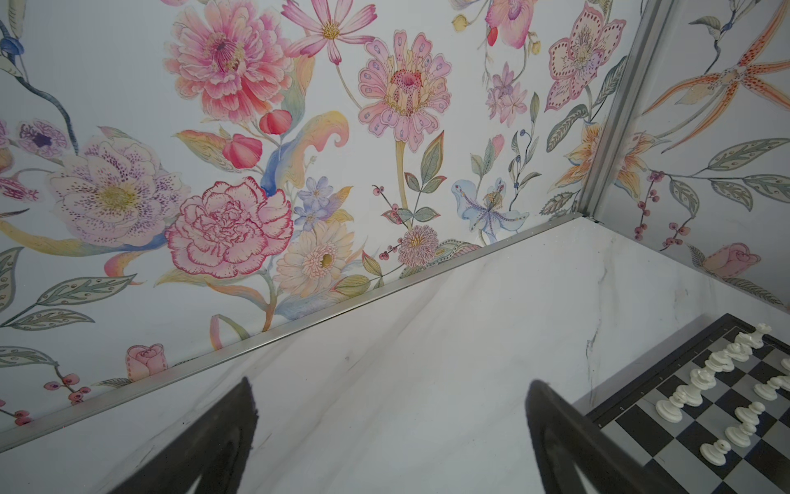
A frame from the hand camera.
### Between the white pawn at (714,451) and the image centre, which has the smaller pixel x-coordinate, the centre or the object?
the centre

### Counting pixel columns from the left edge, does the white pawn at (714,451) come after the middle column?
yes

